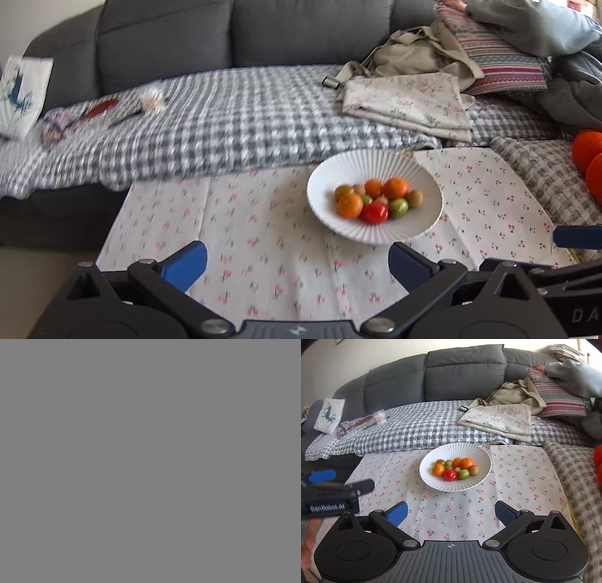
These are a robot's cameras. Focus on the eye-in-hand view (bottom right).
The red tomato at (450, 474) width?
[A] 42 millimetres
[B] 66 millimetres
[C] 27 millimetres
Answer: A
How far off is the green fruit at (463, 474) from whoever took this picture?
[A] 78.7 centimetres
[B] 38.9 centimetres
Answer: B
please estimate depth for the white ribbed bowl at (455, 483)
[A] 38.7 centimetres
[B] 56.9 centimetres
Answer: A
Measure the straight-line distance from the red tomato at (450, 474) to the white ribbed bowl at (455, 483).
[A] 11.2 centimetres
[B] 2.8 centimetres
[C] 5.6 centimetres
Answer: B
